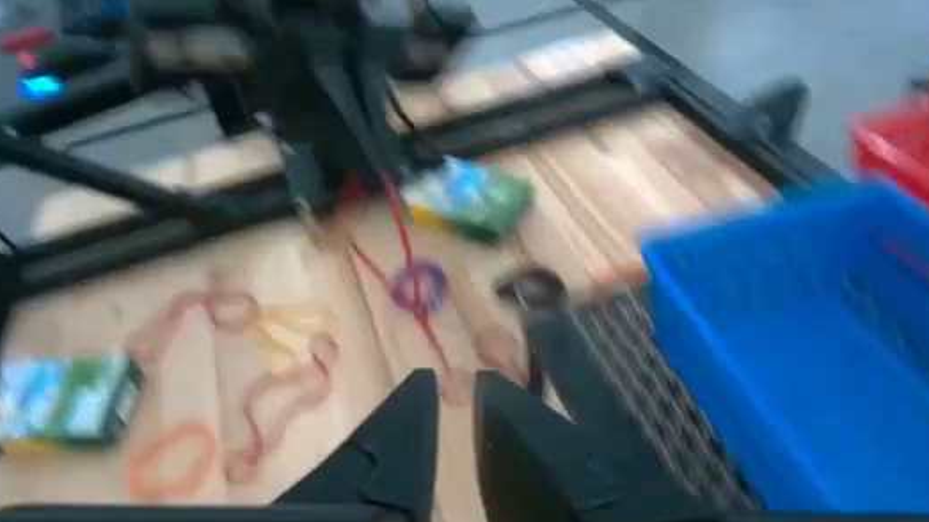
<question>Check whether the blue basket at 817,292 lies right of the TCP.</question>
<answer>Yes.</answer>
<question>tool tip to the red basket at 921,139, in tool frame
[cm]</question>
<answer>24.2 right, 2.8 up, 19.4 forward</answer>
<question>Distance of the blue basket at 817,292 from the lens in cm?</question>
<answer>26.8</answer>
